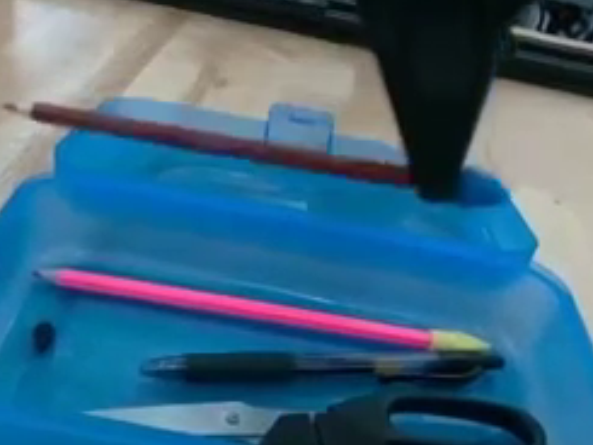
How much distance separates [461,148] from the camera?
250 millimetres

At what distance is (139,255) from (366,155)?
16.4cm

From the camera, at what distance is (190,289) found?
11.98 inches

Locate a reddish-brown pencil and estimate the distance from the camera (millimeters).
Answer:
(180, 131), 411 millimeters

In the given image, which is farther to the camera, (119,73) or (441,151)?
(119,73)

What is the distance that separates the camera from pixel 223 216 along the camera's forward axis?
31.8 centimetres

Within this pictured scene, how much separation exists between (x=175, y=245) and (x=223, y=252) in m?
0.020

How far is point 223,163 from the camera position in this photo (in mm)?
415

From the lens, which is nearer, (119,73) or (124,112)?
(124,112)

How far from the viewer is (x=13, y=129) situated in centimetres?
41.7

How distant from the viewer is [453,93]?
0.241 meters

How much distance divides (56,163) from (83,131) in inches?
1.23

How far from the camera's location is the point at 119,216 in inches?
12.55

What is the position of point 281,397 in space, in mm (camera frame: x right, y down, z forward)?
(-5, 60, 266)

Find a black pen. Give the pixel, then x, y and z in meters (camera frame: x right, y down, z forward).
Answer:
(301, 363), at (0.001, 0.050, 0.275)

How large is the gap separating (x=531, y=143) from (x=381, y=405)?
1.048ft

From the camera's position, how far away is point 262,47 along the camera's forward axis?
0.606m

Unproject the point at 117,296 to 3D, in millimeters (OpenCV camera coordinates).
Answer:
(-69, 29, 298)

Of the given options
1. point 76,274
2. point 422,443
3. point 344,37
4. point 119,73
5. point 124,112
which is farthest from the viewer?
point 344,37
